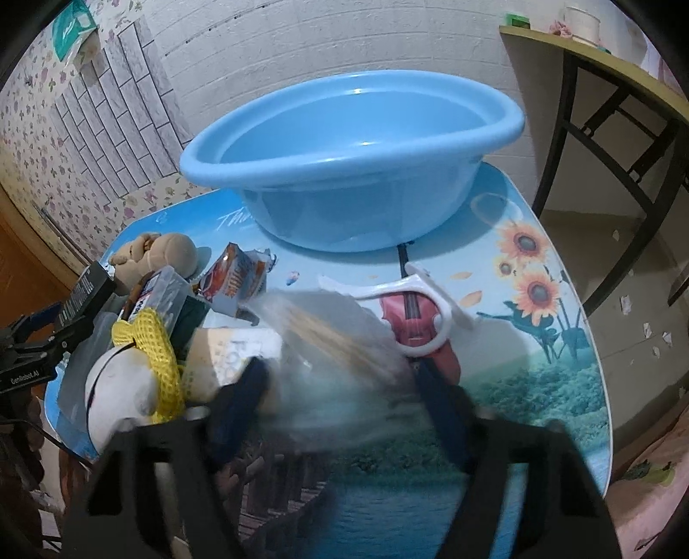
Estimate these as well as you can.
What's the depth to the spot at (x=557, y=317)?
[a] 7.1 inches
[b] 15.0 inches
[c] 10.3 inches
[d] 4.9 inches
d
How far does the spot at (x=269, y=241) lie from the point of view of this shot?
[a] 8.3 inches
[b] 13.0 inches
a
Quick sanity check: the spot at (x=340, y=228) more than 8 inches out from the camera?
[a] No
[b] Yes
a
From this vantage point, how far off is the spot at (x=265, y=287)?
[a] 3.4 inches
[b] 7.2 inches
b
Estimate the camera's range to the spot at (x=305, y=220).
[a] 1.3 inches
[b] 5.9 inches
[c] 12.7 inches
[d] 2.8 inches
b
